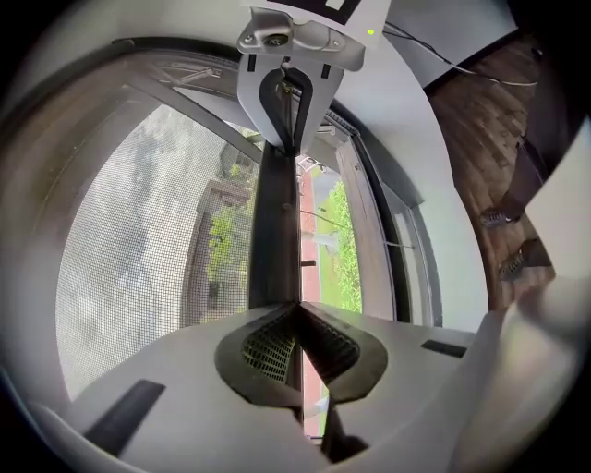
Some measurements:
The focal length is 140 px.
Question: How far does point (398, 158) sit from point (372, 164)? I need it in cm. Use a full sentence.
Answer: Point (372, 164) and point (398, 158) sit about 34.4 centimeters from each other.

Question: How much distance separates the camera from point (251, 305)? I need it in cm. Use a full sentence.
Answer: From the viewpoint of this photo, point (251, 305) is 9.6 centimeters away.

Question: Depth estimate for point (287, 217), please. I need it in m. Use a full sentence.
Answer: The depth of point (287, 217) is 0.122 meters.

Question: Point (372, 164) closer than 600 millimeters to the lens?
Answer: Yes

